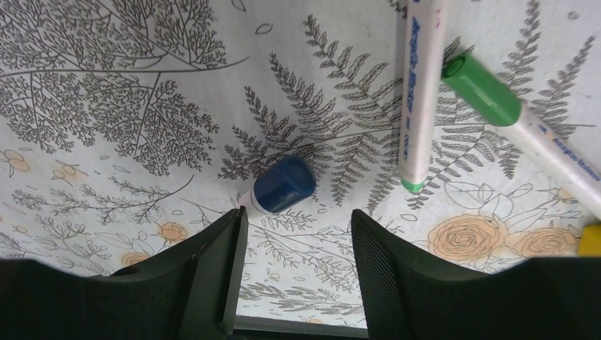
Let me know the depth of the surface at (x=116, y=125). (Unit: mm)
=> I'd estimate 147 mm.
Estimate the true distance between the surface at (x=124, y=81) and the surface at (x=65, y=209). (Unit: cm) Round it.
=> ~12 cm
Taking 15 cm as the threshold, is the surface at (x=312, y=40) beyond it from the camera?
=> No
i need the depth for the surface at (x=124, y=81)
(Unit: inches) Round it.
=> Roughly 5 in.
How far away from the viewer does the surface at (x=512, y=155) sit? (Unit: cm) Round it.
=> Approximately 13 cm.
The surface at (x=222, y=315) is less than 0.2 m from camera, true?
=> Yes
